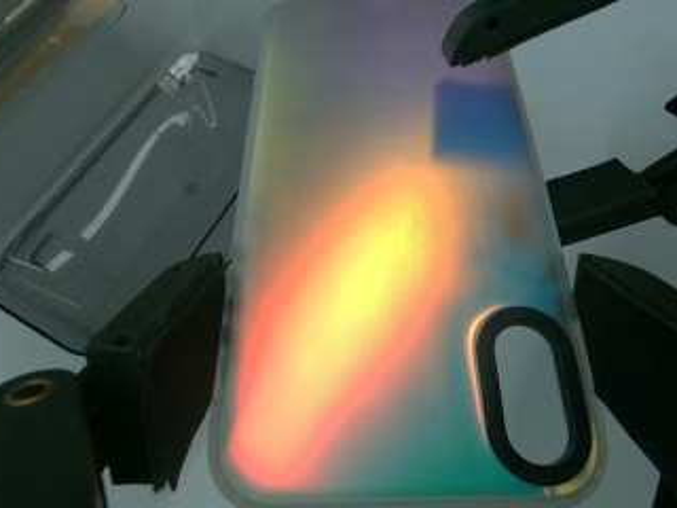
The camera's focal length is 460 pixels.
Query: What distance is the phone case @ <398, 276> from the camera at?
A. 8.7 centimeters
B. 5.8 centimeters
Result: A
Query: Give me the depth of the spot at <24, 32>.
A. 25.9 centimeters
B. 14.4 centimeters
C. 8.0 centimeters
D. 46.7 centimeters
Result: A
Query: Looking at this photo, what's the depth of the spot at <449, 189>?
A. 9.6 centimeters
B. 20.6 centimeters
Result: A
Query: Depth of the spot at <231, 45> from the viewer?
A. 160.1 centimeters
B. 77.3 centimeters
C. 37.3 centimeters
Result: C
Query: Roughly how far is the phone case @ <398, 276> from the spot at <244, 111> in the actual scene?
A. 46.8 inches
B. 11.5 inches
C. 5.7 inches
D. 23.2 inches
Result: B
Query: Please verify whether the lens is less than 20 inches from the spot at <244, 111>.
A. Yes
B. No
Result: A
